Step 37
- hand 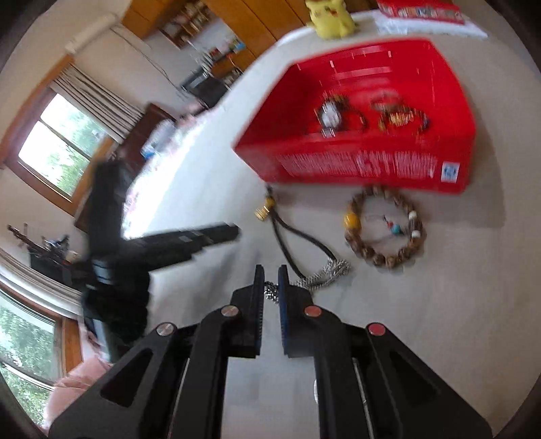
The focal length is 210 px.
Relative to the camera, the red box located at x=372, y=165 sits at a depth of 15.6 cm.
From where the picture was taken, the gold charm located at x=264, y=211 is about 25.1 cm away.
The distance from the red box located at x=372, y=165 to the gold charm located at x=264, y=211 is 13.7 cm.
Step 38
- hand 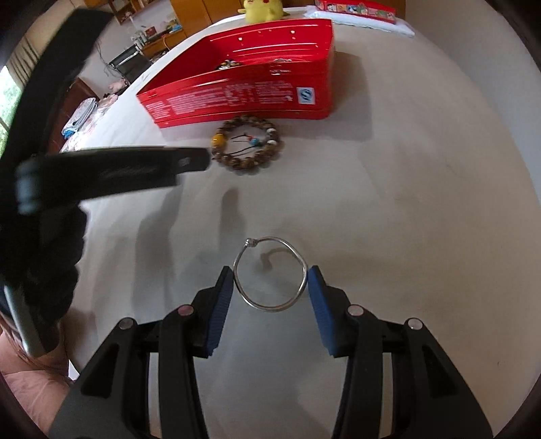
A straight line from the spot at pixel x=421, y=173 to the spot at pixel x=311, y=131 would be 11.1 cm long.
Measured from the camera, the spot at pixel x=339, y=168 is 16.2 cm away.
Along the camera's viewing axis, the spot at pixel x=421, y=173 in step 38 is 14.5 cm out.
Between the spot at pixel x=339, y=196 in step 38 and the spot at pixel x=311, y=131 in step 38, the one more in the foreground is the spot at pixel x=339, y=196 in step 38.
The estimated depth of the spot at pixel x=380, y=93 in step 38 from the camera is 19.6 cm.
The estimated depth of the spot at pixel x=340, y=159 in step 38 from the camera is 16.6 cm.
